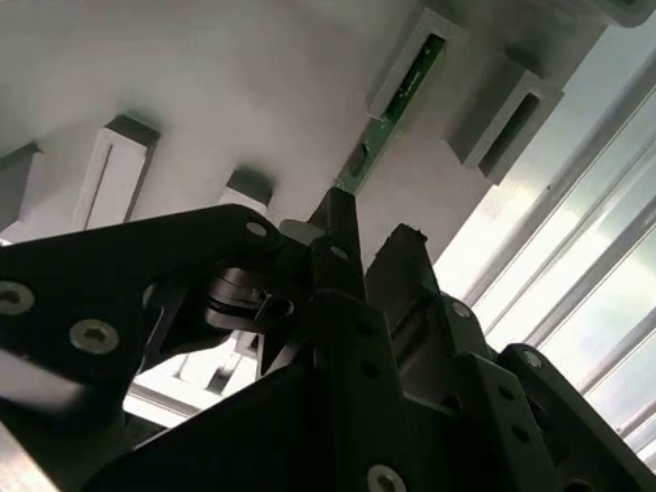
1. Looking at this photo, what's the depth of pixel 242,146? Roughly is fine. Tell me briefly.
The depth is 19 cm.
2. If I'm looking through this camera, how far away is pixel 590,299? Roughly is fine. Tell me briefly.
Roughly 23 cm.
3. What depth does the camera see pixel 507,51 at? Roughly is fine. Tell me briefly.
Somewhere near 18 cm.
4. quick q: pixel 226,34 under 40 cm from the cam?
yep
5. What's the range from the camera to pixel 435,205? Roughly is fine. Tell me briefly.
Somewhere near 20 cm.
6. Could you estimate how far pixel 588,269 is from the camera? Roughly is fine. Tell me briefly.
Around 22 cm.
